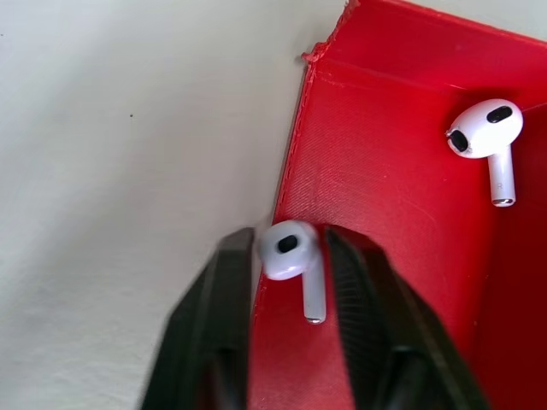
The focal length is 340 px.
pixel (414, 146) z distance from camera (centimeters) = 11.8
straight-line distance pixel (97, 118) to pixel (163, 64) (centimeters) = 2.8
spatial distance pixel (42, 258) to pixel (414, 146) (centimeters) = 12.7
